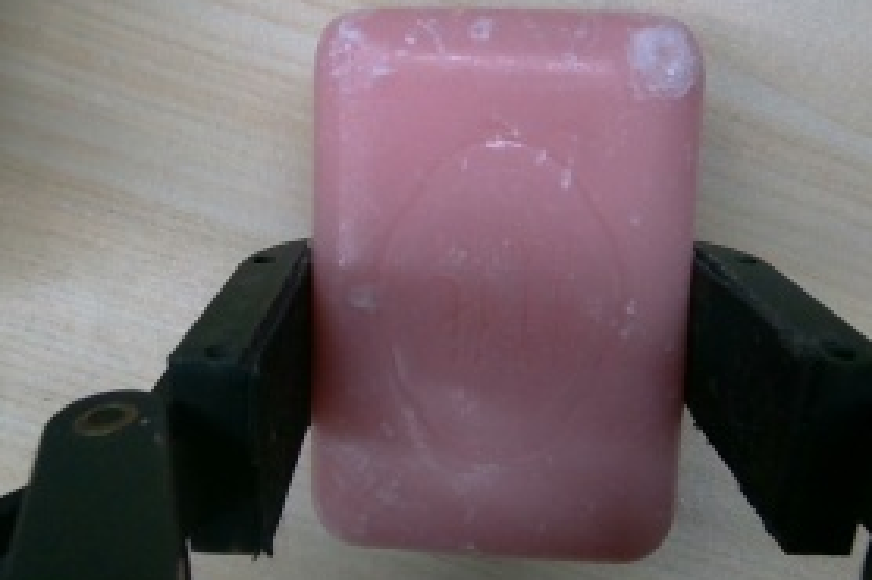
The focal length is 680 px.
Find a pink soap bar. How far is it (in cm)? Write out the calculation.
Position in the image: (497, 280)
Opposite edges: (499, 552), (509, 10)
Size in pixels = √((509 − 499)² + (552 − 10)²) = 542 px
Real size ≈ 6.5 cm
Distance = focal length × real size ÷ size in pixels = 680 × 6.5 ÷ 542 = 8.2 cm
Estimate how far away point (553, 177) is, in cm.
7.9
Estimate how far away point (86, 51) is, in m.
0.120
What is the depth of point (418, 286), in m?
0.081
